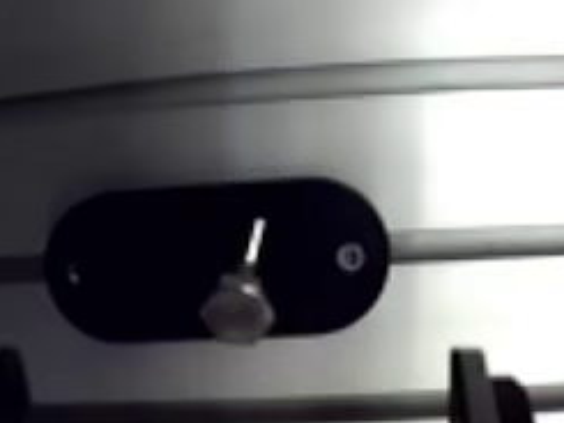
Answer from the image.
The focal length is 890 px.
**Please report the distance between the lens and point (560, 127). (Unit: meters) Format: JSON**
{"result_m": 0.247}

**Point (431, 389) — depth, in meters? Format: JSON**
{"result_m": 0.264}

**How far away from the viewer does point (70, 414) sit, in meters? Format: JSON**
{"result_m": 0.286}

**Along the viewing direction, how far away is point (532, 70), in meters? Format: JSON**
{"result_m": 0.251}

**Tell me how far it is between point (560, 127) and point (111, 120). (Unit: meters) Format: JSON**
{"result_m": 0.133}

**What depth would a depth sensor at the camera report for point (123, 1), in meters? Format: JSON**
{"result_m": 0.257}

